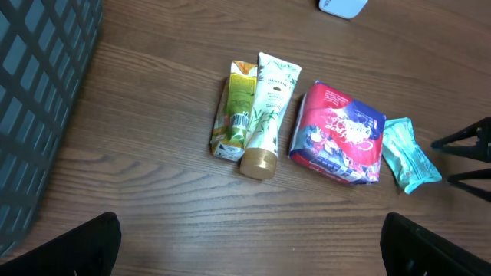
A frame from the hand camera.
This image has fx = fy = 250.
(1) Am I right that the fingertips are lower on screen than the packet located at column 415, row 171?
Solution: Yes.
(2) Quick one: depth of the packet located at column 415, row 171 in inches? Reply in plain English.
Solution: The distance from the camera to the packet located at column 415, row 171 is 16in.
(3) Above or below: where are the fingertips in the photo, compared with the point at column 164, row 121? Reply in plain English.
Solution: The fingertips appear below the point at column 164, row 121 in the photo.
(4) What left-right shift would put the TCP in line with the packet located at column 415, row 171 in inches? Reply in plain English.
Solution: To line the gripper up with the packet located at column 415, row 171, it needs to move 11in right.
